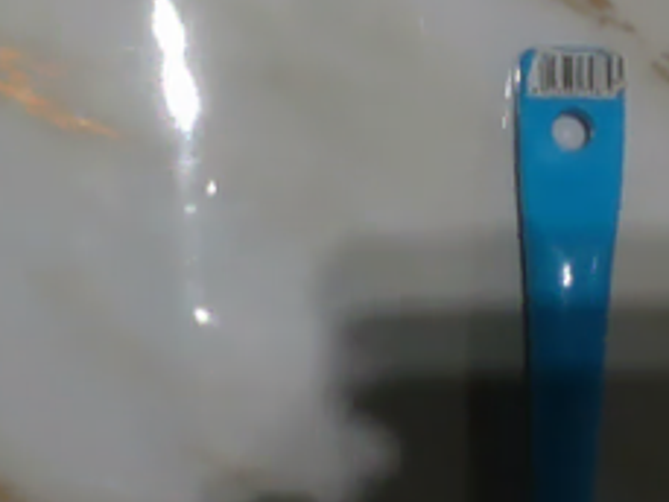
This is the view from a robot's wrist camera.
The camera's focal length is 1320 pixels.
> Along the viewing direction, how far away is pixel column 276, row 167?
0.32m
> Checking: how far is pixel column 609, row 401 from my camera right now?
0.33m
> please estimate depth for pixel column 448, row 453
0.32m
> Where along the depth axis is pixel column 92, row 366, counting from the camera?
0.32m
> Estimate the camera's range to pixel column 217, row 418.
0.32m
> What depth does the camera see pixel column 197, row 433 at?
0.32m
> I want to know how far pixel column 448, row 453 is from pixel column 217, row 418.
0.06m
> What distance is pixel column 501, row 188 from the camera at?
0.32m
